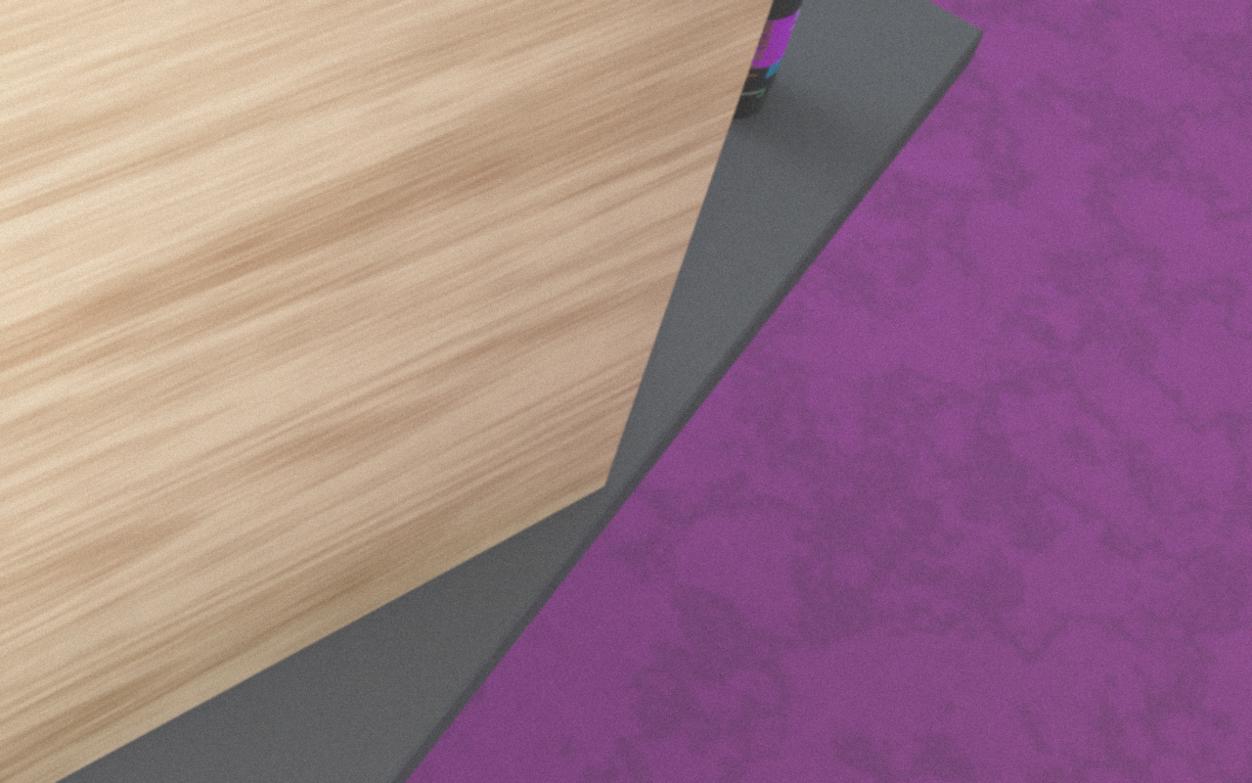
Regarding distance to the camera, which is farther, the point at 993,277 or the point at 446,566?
the point at 993,277

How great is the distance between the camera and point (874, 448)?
182.3 centimetres

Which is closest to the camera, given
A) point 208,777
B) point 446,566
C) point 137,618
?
point 137,618

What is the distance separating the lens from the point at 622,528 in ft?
5.620

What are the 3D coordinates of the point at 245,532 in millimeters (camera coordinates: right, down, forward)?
(-144, 54, 758)

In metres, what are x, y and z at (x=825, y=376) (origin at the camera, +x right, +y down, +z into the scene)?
(0.185, -0.014, 1.864)

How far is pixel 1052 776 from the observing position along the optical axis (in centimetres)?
165.1

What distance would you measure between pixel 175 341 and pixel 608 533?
1090mm

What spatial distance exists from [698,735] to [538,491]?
740 mm

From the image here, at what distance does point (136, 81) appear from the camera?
0.531 metres

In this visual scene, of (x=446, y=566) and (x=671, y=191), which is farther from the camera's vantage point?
(x=446, y=566)

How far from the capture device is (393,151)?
0.633m

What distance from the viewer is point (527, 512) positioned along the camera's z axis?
3.018 ft

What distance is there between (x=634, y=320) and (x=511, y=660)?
2.676 feet

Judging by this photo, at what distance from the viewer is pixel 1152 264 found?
6.711 ft

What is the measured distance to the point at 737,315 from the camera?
1040mm

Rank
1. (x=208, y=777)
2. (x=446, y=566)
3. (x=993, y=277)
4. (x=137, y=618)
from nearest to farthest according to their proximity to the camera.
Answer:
(x=137, y=618) → (x=208, y=777) → (x=446, y=566) → (x=993, y=277)

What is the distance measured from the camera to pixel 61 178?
0.540m

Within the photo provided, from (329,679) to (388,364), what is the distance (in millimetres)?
193

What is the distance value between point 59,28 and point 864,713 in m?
1.252

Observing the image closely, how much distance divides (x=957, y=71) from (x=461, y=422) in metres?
0.528

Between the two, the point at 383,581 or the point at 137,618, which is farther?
the point at 383,581

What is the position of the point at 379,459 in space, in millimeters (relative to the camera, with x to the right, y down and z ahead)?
(-97, 27, 784)
